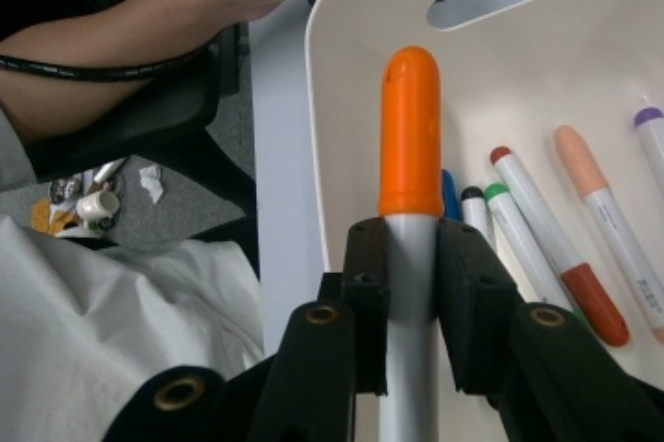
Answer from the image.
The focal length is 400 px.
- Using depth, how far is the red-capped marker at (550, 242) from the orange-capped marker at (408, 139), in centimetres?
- Close to 16.4 cm.
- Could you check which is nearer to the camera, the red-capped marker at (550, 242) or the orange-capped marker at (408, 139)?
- The orange-capped marker sits closer.
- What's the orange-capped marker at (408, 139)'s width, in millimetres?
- Around 16 mm across.
